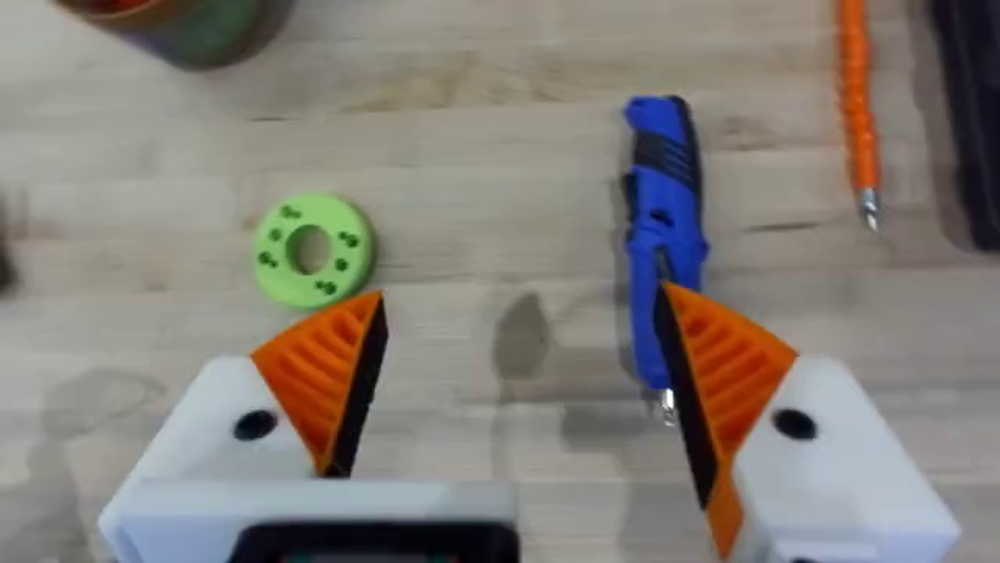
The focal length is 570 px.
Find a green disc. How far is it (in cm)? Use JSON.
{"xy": [314, 290], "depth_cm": 42.6}
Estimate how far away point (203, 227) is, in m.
0.46
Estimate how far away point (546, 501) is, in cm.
41.3
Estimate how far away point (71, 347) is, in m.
0.46
